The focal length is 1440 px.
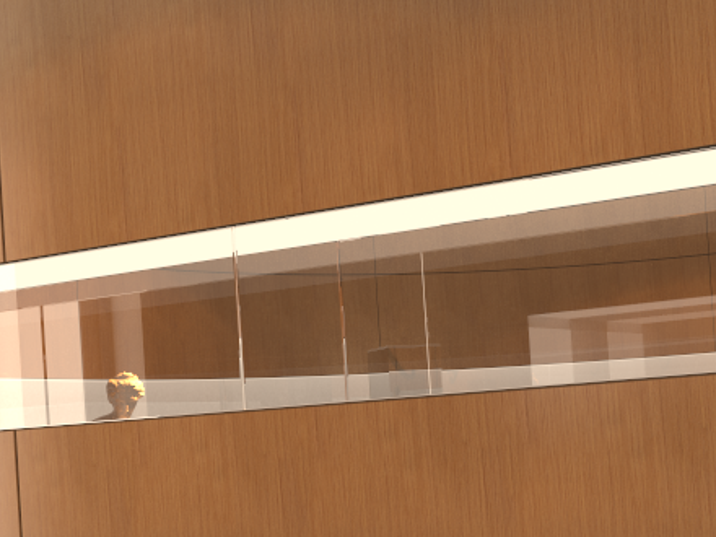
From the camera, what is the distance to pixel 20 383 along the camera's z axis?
3581 mm

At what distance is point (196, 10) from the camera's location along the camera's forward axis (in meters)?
3.30

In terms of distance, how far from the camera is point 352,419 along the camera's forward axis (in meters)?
2.98

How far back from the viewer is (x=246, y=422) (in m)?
3.15

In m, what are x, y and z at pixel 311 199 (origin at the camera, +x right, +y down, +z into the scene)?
(-0.09, -0.14, 3.08)

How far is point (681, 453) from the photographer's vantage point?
2.54 metres

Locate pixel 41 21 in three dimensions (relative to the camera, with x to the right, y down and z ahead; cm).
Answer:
(-74, -58, 359)

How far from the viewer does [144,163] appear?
3366mm

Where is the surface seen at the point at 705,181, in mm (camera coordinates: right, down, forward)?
(621, -157, 2558)

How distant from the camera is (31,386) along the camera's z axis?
11.7 feet

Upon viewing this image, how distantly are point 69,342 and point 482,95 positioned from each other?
1234mm

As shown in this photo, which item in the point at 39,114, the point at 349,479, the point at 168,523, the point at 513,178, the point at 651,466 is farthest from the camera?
the point at 39,114

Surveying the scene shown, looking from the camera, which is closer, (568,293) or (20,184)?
(568,293)

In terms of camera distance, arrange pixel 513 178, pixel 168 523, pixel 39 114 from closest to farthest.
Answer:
pixel 513 178, pixel 168 523, pixel 39 114

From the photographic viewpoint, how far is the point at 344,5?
3055mm

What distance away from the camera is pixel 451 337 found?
2.86 m

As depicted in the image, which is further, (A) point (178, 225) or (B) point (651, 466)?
(A) point (178, 225)

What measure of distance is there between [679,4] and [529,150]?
39 centimetres

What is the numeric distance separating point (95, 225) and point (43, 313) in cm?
27

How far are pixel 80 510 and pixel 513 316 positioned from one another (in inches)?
49.1

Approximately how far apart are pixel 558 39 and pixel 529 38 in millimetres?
65

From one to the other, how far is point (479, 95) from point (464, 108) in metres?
0.04

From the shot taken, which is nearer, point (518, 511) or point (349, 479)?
point (518, 511)
